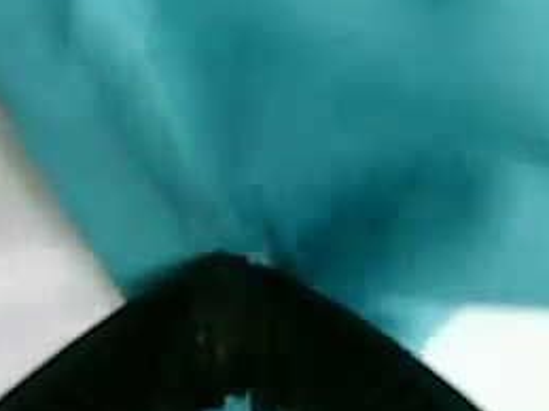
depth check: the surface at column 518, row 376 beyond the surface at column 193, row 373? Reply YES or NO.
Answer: YES
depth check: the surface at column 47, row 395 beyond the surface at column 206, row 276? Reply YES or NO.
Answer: NO
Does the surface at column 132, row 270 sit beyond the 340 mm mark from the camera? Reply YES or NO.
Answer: NO
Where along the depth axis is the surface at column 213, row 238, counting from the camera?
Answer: 132 mm
